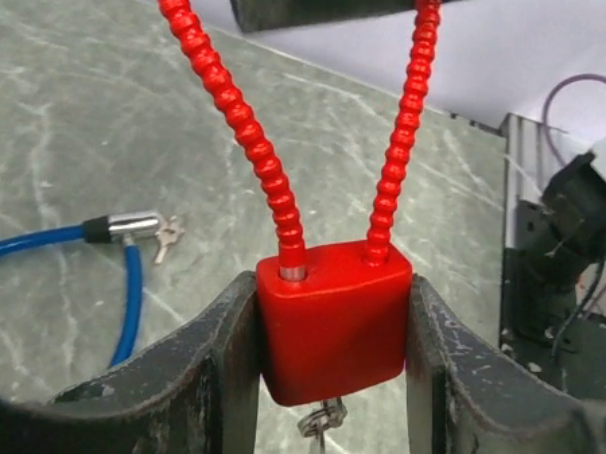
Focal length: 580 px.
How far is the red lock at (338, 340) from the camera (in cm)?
13.1
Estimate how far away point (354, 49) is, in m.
0.806
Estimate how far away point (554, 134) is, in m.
0.846
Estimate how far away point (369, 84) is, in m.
0.804
